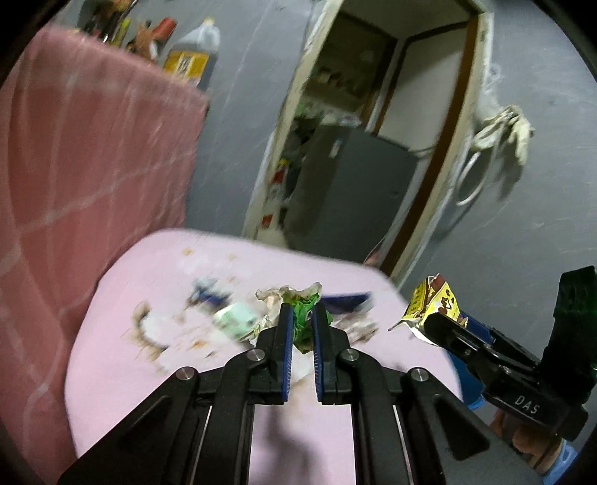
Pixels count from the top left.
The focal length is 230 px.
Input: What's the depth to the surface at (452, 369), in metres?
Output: 0.250 m
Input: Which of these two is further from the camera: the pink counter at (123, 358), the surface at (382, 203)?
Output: the surface at (382, 203)
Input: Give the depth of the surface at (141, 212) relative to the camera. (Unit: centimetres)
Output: 30.4 cm
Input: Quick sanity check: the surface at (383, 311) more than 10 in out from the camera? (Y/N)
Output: Y
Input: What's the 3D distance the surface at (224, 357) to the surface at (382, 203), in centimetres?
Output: 123.9 cm
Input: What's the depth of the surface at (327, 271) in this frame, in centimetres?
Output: 39.9 cm
